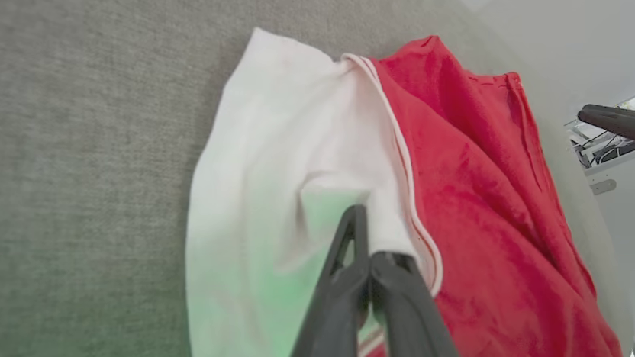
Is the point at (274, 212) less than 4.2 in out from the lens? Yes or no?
No.
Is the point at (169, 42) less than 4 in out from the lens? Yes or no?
No.
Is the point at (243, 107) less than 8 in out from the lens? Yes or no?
Yes.
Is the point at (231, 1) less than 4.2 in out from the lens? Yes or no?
No.
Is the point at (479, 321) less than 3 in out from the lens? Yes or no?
No.
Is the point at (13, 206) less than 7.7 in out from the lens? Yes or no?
Yes.
